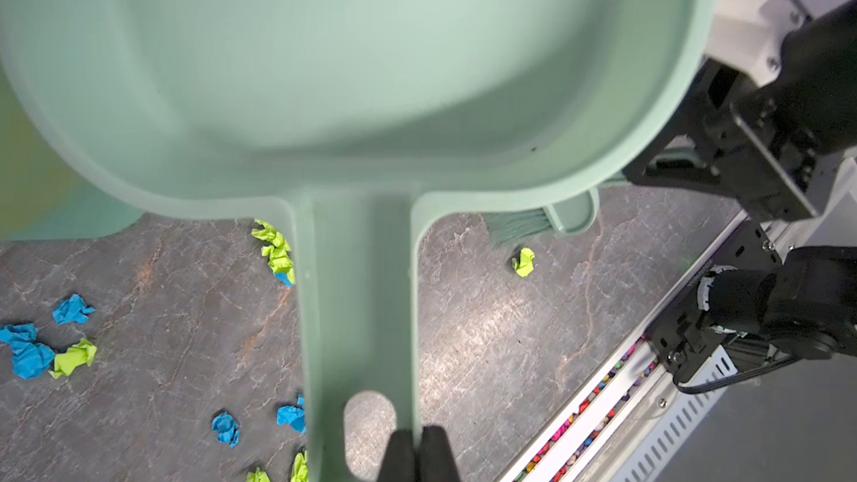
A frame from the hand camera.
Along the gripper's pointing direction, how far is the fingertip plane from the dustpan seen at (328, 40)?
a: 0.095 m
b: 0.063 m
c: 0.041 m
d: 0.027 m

c

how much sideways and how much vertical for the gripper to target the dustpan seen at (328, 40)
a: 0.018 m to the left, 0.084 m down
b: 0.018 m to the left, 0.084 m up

b

